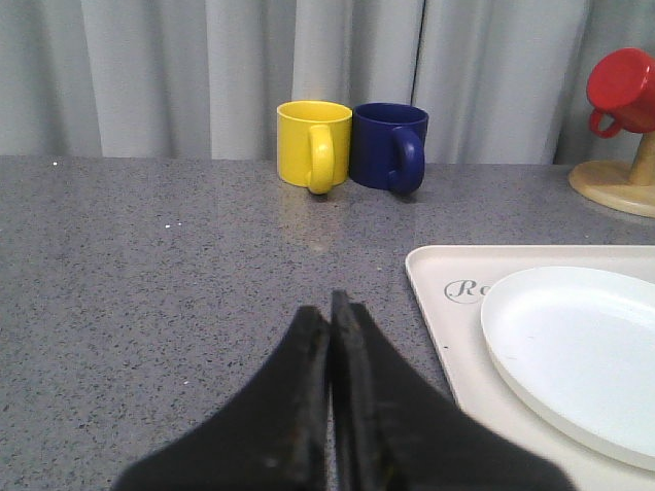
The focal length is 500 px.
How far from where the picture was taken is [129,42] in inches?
23.19

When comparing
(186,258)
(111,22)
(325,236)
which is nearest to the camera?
(186,258)

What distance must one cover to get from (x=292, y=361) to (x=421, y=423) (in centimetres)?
2.9

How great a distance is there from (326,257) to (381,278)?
5.6cm

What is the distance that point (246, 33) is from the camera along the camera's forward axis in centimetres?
59.0

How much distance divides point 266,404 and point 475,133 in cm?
65.3

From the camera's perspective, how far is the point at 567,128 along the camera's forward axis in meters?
0.684

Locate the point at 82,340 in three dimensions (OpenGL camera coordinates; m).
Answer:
(-0.167, -0.065, -0.352)

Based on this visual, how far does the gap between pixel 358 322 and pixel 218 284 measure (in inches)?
12.67

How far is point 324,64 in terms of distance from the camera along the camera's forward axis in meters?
0.606

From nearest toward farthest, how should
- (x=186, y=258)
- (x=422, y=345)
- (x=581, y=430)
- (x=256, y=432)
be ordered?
(x=256, y=432) < (x=581, y=430) < (x=422, y=345) < (x=186, y=258)

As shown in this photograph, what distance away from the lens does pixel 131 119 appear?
25.02 inches

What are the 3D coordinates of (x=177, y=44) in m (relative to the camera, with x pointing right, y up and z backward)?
(-0.184, 0.247, -0.614)

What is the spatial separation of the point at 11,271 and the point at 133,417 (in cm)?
20.8

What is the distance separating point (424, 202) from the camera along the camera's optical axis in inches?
22.37

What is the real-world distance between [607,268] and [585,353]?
0.445 ft

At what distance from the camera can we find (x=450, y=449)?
0.063m

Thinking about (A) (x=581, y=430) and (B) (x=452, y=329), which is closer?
(A) (x=581, y=430)

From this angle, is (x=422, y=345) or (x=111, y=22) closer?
(x=422, y=345)

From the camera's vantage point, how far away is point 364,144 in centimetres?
57.6

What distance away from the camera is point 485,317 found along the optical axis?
36.3cm

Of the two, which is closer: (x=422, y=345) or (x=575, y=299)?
(x=422, y=345)

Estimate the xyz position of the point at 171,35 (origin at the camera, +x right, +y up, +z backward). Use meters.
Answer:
(-0.190, 0.256, -0.609)
